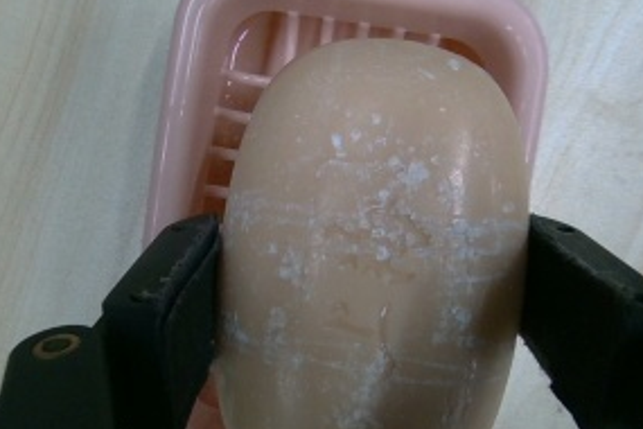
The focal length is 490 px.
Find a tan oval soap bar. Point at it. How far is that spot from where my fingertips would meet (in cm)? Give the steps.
Where the fingertips would meet: at (364, 249), depth: about 11.4 cm
Tan oval soap bar: at (377, 222), depth: about 7.6 cm
Ahead = object depth - fingertip depth = 7.6 - 11.4 = -3.8 cm
Right of the fingertips: about -0.1 cm
Down from the fingertips: about -0.7 cm
Straight-line distance = sqrt(ahead^2 + right^2 + down^2) = sqrt((-3.8)^2 + (-0.1)^2 + (-0.7)^2) = 3.9 cm
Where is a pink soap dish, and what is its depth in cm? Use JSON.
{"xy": [274, 3], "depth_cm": 11.4}
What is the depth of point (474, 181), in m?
0.078
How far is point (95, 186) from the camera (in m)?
0.143
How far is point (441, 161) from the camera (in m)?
0.077
